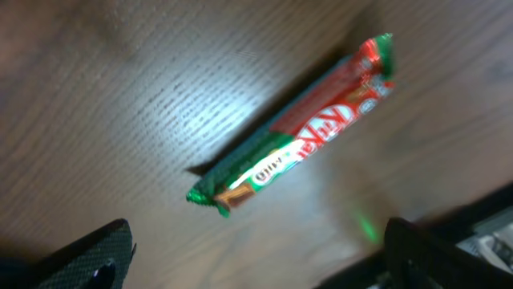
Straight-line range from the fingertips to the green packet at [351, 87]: 9.0 centimetres.
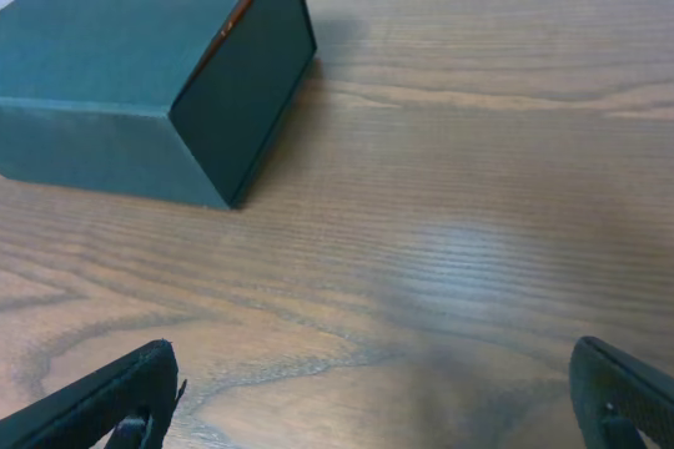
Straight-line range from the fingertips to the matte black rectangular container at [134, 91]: 19.2 centimetres.
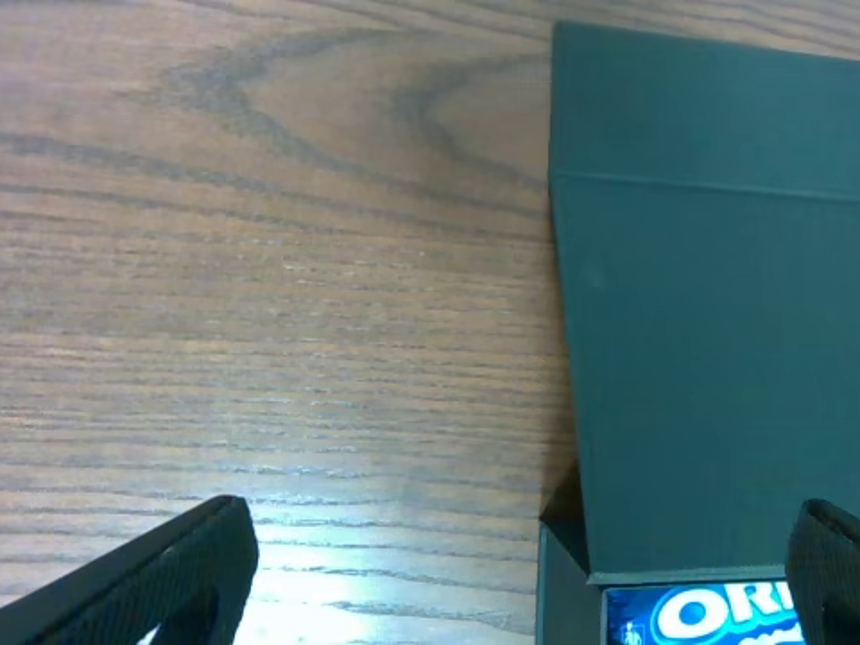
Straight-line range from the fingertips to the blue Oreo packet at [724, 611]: 19.5 centimetres.
